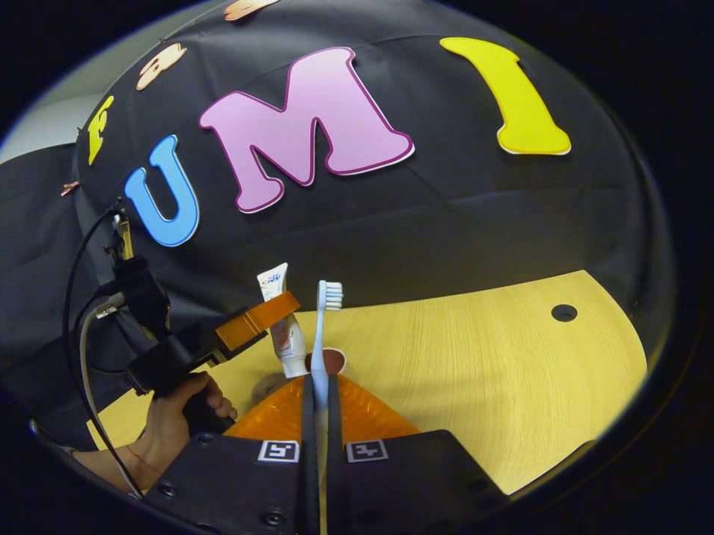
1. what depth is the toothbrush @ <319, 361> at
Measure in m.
The camera is 0.138 m from the toothbrush @ <319, 361>.
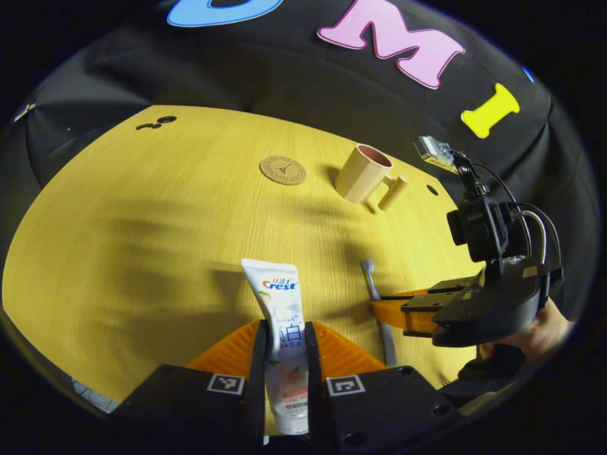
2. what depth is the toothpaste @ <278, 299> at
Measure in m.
The camera is 0.125 m from the toothpaste @ <278, 299>.
